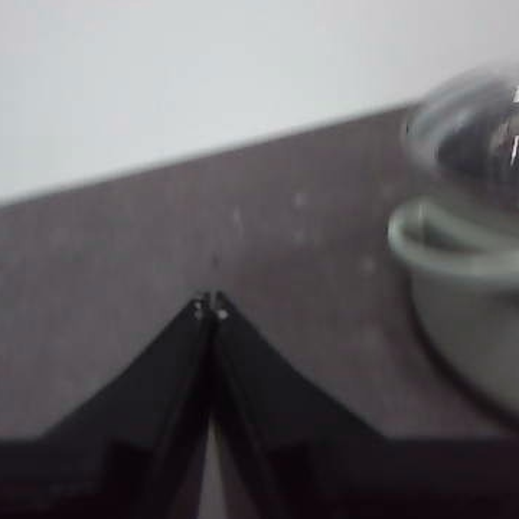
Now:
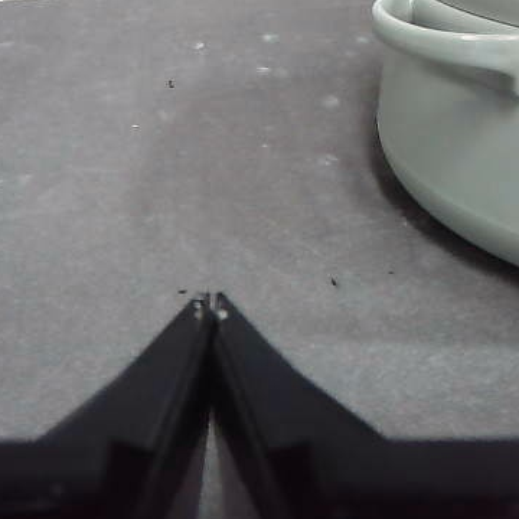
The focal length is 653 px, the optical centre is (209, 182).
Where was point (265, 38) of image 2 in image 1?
[298, 201]
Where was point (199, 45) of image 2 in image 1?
[237, 216]
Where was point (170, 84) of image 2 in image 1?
[215, 263]
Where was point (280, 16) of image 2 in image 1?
[308, 175]
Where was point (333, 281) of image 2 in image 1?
hidden
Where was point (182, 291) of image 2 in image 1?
hidden
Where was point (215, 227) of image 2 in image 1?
hidden
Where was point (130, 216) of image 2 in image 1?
hidden
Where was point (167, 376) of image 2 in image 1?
on the gripper
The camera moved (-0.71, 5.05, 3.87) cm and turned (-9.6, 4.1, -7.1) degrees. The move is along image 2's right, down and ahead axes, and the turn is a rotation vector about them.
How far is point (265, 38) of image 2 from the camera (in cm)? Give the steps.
Same point in image 1: (298, 201)
Lens distortion: small
Without the rotation = (298, 201) rotated by (9.6, -4.1, 7.1) degrees = (255, 100)
Disparity in y = 100 - 38 = 62 px
Pixels from centre = 100 - 182 = -82 px
Depth = (focal length · move down - pixels from centre · move ahead) / disparity = (653 · 5.05 - (-82) · 3.87) / 62 = (3297.65 - (-317.34)) / 62 = 3614.99 / 62 = 58.3 cm
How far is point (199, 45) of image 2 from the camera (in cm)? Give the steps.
Same point in image 1: (237, 216)
Lens distortion: small
Without the rotation = (237, 216) rotated by (9.6, -4.1, 7.1) degrees = (193, 107)
Disparity in y = 107 - 45 = 62 px
Pixels from centre = 107 - 182 = -75 px
Depth = (focal length · move down - pixels from centre · move ahead) / disparity = (653 · 5.05 - (-75) · 3.87) / 62 = (3297.65 - (-290.25)) / 62 = 3587.9 / 62 = 57.9 cm
